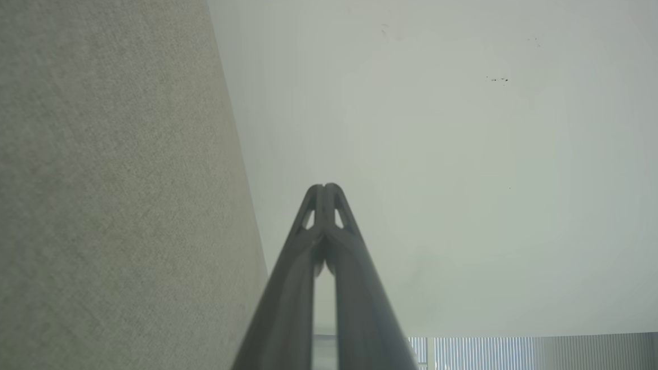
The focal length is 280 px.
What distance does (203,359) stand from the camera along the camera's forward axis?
10.85 inches

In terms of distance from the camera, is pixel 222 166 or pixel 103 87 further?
pixel 222 166

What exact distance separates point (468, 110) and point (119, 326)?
62.9cm

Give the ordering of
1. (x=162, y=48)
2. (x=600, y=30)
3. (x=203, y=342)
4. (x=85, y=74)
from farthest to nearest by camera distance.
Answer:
(x=600, y=30)
(x=203, y=342)
(x=162, y=48)
(x=85, y=74)

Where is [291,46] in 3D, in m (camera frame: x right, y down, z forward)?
(-0.074, -0.272, 0.526)

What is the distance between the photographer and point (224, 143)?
1.024 ft

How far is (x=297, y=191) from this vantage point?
0.743 meters

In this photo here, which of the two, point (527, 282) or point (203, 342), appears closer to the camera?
point (203, 342)

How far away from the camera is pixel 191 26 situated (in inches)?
9.49

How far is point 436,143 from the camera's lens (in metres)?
0.609

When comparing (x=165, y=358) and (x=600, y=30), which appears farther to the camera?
(x=600, y=30)

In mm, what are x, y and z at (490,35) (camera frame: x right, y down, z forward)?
(303, -282, 489)

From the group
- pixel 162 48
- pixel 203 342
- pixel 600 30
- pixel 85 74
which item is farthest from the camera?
pixel 600 30

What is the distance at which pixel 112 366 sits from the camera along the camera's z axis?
169 mm

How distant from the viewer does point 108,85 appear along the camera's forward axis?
155 millimetres

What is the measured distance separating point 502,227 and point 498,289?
257 mm

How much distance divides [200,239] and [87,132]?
0.472 ft

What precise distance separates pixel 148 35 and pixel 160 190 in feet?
0.363

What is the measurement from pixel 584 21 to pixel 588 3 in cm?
3.0

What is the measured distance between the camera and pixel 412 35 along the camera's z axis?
504 mm

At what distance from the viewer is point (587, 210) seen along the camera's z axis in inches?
26.33

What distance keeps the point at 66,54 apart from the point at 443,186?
0.679m

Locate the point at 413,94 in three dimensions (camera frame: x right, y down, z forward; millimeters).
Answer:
(175, -189, 560)
